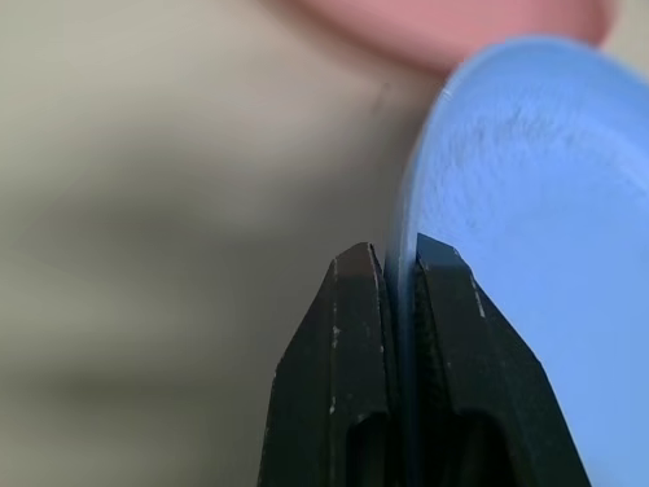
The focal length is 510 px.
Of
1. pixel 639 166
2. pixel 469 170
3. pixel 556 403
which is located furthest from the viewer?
pixel 639 166

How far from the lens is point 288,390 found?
0.208 feet

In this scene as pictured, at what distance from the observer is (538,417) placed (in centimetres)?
6.1

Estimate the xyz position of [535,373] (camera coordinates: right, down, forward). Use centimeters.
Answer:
(2.7, 1.7, 6.5)

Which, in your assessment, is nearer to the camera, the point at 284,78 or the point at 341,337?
the point at 341,337

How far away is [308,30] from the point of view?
211 mm

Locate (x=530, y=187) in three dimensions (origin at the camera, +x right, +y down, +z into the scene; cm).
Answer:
(6.2, -1.7, 15.2)

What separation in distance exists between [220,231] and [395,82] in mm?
105

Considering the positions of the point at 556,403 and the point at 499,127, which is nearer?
the point at 556,403

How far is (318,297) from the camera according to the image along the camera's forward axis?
0.244ft

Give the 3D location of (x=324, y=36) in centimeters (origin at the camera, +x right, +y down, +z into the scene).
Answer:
(0.0, -8.6, 21.0)

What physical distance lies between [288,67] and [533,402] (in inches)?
6.57

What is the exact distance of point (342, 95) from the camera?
200 mm

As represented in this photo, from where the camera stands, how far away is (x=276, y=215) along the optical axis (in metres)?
0.161

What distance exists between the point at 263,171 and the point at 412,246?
9.7cm

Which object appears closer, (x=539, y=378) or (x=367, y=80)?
(x=539, y=378)

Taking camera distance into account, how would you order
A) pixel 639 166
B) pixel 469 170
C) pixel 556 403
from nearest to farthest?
pixel 556 403
pixel 469 170
pixel 639 166

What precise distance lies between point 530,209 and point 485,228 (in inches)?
0.93

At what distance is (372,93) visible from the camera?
0.204 meters

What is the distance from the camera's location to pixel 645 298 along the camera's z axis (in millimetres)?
166

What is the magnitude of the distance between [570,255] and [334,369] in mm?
116

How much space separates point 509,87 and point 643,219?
0.076 m

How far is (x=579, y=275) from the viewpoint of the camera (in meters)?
0.152
